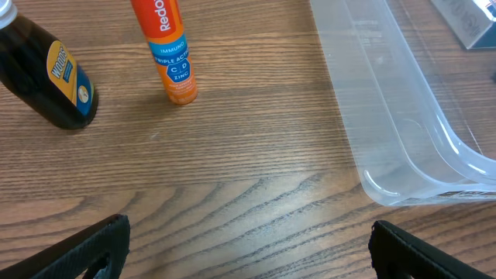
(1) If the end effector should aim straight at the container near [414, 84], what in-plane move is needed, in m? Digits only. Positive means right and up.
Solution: (0.093, 0.039)
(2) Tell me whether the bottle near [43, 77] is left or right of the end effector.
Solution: left
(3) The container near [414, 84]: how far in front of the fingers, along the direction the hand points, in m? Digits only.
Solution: 0.069
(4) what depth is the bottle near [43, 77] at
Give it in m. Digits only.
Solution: 0.164
